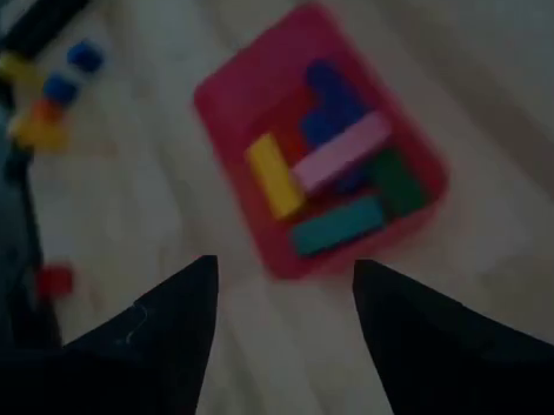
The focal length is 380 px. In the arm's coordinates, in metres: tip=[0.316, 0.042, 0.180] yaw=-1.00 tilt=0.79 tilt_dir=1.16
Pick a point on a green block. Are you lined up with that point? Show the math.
Green block: at (351, 220)
Where the gripper would land if lowered straight down: (400, 295)
Gap right in the picture ≈ -0.027 m
Gap up in the picture ≈ 0.054 m
Picture right, in the arm's axes = (cos(yaw), sin(yaw)) = (cos(-1.00), sin(-1.00)) = (0.540, -0.841)
Picture up, in the arm's axes = (-sin(yaw), cos(yaw)) = (0.841, 0.540)
Move = gap right × picture right + gap up × picture up = -0.027 × (0.540, -0.841) + 0.054 × (0.841, 0.540) = (0.031, 0.052) m
Target = tip + move = (0.316, 0.042) + (0.031, 0.052) = (0.347, 0.094) m
Length of the move = √(0.031² + 0.052²) = 0.061 m
Lined up (within 0.02 m)? 0.061 ≥ 0.02, so no
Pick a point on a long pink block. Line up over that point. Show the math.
Long pink block: at (361, 139)
Where the gripper would land if lowered straight down: (400, 295)
Gap right in the picture ≈ -0.012 m
Gap up in the picture ≈ 0.110 m
Picture right, in the arm's axes = (cos(yaw), sin(yaw)) = (cos(-1.00), sin(-1.00)) = (0.540, -0.841)
Picture up, in the arm's axes = (-sin(yaw), cos(yaw)) = (0.841, 0.540)
Move = gap right × picture right + gap up × picture up = -0.012 × (0.540, -0.841) + 0.110 × (0.841, 0.540) = (0.086, 0.069) m
Target = tip + move = (0.316, 0.042) + (0.086, 0.069) = (0.402, 0.111) m
Length of the move = √(0.086² + 0.069²) = 0.110 m
Lined up before moving (within 0.02 m)? 0.110 ≥ 0.02, so no
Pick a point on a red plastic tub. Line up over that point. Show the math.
Red plastic tub: at (254, 99)
Where the gripper would land if lowered straight down: (400, 295)
Gap right in the picture ≈ -0.105 m
Gap up in the picture ≈ 0.173 m
Picture right, in the arm's axes = (cos(yaw), sin(yaw)) = (cos(-1.00), sin(-1.00)) = (0.540, -0.841)
Picture up, in the arm's axes = (-sin(yaw), cos(yaw)) = (0.841, 0.540)
Move = gap right × picture right + gap up × picture up = -0.105 × (0.540, -0.841) + 0.173 × (0.841, 0.540) = (0.089, 0.182) m
Target = tip + move = (0.316, 0.042) + (0.089, 0.182) = (0.405, 0.224) m
Length of the move = √(0.089² + 0.182²) = 0.203 m
Lined up before moving (within 0.02 m)? 0.203 ≥ 0.02, so no
